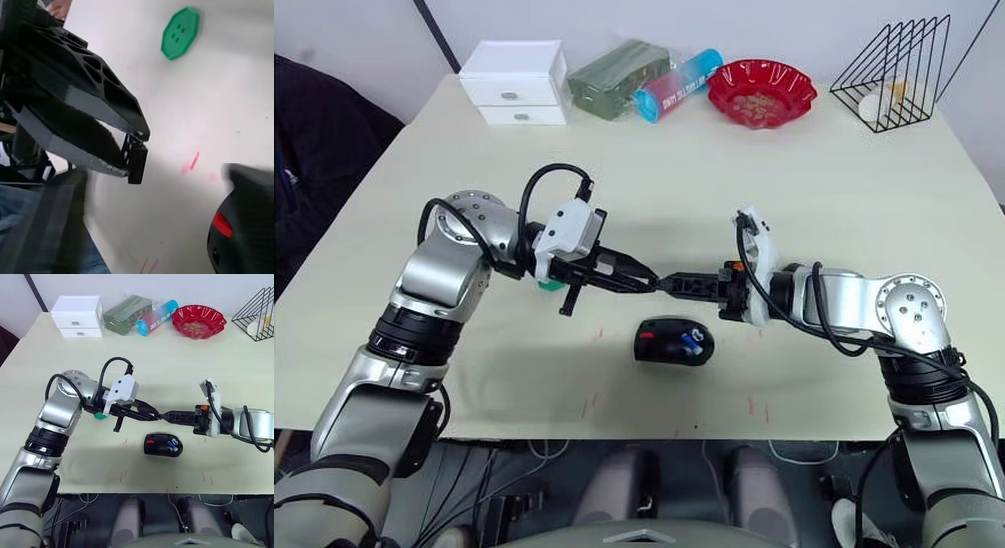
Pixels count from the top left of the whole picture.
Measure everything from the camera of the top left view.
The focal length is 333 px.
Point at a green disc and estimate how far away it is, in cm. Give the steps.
Pixel: (177, 33)
Edge pixels: (166, 56), (195, 7)
Span in the image = sqrt((195 - 166)^2 + (56 - 7)^2) = 57 px
Physical span ≈ 4.6 cm
Depth = focal length * physical span / span in the image = 333 * 4.6 / 57 = 26.9 cm
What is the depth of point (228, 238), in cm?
16.7
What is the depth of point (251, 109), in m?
0.208
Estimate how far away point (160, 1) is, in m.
0.331
